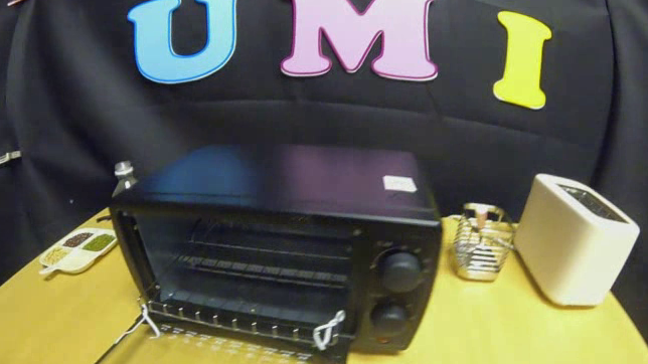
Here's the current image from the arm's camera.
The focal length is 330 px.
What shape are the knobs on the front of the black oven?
The knobs are round.
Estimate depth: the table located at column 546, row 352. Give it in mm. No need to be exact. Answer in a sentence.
The range from the camera to the table located at column 546, row 352 is 283 millimeters.
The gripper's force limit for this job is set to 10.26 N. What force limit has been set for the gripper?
10.26 N
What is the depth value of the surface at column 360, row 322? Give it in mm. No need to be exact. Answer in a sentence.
The surface at column 360, row 322 is at a depth of 298 millimeters.
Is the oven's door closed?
No, it's open.
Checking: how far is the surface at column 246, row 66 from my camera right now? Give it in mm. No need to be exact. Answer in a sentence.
From the viewpoint of this photo, the surface at column 246, row 66 is 712 millimeters away.
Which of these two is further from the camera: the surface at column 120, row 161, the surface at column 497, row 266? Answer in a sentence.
Of the two, the surface at column 120, row 161 and the surface at column 497, row 266, the farther is the surface at column 120, row 161.
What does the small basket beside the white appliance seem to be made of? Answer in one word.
Metal
